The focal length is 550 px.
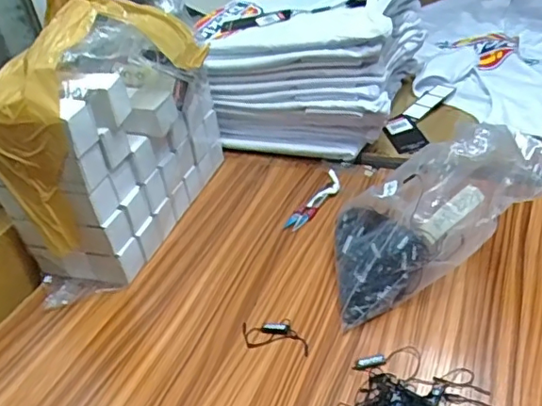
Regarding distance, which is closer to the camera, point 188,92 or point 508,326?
point 508,326

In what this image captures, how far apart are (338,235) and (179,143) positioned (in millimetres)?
244

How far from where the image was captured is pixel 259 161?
84.0 centimetres

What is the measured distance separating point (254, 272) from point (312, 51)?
0.30m

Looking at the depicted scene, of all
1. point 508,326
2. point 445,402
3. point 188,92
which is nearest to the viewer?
point 445,402

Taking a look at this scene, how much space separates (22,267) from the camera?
2.245ft

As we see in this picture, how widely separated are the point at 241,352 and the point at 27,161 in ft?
0.95

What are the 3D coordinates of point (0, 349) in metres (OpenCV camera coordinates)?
(-0.282, 0.153, 0.603)

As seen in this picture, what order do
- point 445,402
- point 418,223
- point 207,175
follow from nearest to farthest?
point 445,402
point 418,223
point 207,175

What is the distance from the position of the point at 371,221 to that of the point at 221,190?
243 millimetres

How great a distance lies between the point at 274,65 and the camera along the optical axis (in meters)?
0.76

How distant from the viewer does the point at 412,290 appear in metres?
0.56

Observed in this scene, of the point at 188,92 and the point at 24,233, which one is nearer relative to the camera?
the point at 24,233

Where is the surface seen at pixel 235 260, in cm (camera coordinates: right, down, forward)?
(-4.2, 6.9, 67.0)

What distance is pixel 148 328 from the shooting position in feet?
1.99

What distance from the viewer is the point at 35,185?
0.59m

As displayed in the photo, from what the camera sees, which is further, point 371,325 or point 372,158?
point 372,158

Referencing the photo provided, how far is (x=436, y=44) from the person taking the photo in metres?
1.08

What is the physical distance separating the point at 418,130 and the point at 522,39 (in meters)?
0.40

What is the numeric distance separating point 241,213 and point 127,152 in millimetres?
177

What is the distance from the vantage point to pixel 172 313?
0.62 metres

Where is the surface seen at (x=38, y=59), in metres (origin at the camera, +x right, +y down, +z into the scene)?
(-0.218, -0.135, 0.541)

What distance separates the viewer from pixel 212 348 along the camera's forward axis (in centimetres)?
56.9
